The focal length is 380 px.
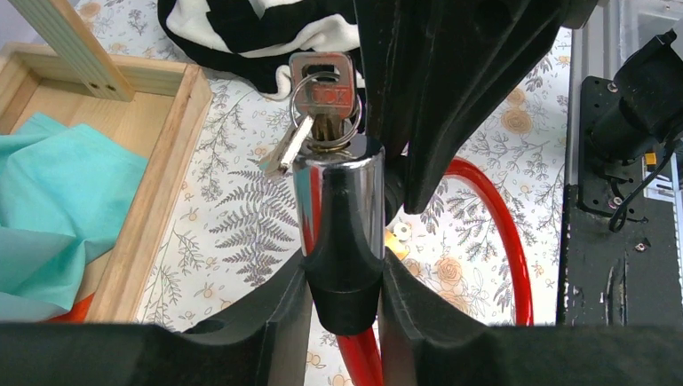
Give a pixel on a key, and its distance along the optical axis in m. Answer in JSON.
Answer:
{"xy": [323, 81], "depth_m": 0.098}

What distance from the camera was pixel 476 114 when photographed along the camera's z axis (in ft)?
0.438

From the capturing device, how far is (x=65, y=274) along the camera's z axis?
354 mm

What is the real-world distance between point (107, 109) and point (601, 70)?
651mm

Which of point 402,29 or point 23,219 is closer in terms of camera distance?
point 402,29

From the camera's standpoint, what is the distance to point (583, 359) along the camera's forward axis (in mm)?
31

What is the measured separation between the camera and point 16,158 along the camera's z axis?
407 millimetres

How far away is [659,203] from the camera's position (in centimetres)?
42.6

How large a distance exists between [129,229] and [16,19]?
0.385 meters

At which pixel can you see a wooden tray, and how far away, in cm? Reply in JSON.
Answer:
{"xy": [164, 192], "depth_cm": 40.4}

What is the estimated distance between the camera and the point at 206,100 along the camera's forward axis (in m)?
0.476

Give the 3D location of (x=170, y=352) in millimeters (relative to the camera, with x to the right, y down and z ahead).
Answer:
(-16, 15, 35)

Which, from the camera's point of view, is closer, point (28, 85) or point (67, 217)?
point (67, 217)

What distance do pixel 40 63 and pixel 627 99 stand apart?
2.172 ft

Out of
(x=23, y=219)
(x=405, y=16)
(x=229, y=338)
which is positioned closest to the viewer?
(x=229, y=338)

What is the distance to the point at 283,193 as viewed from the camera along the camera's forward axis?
43.5cm

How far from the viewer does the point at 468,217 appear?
42.3 cm

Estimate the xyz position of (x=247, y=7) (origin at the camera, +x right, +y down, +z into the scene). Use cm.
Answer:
(-11.1, -22.0, 46.0)
